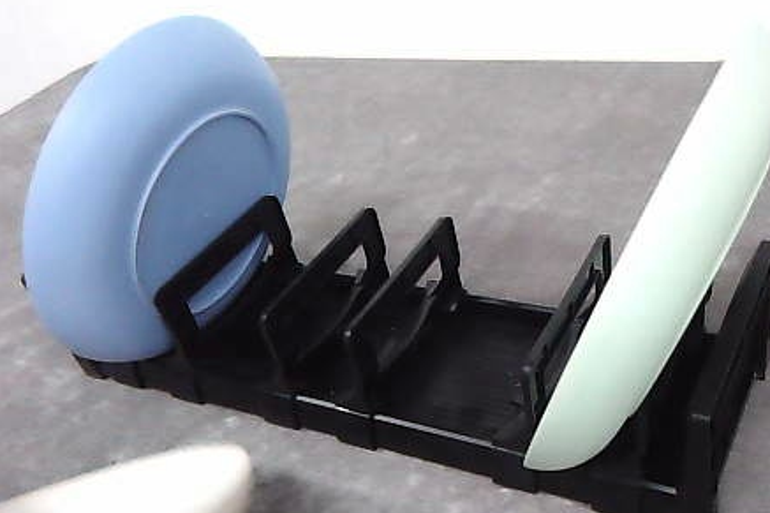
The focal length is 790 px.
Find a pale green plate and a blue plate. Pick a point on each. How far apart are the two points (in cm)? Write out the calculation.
Pale green plate: pixel (670, 249), depth: about 24.4 cm
Blue plate: pixel (161, 187), depth: about 40.6 cm
Difference in the image plane: about 22.9 cm
Depth difference = 40.6 - 24.4 = 16.2 cm
Straight-line distance = sqrt(difference in the image plane^2 + depth difference^2) = sqrt(22.9^2 + 16.2^2) = 28.1 cm
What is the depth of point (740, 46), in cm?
25.7
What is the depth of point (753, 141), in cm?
25.2
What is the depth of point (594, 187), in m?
0.577
